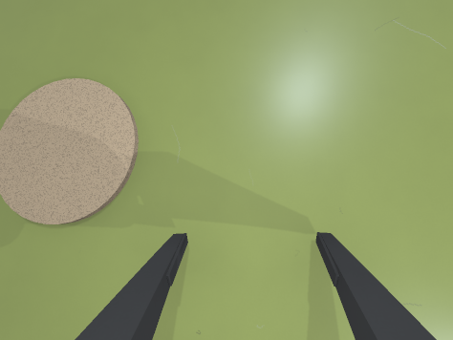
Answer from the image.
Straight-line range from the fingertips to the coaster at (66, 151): 128 millimeters.
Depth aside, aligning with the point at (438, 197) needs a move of 102 millimeters right and 18 millimeters up.
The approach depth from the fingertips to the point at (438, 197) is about 13 millimeters.
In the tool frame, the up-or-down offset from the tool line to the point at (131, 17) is 116 millimeters up.
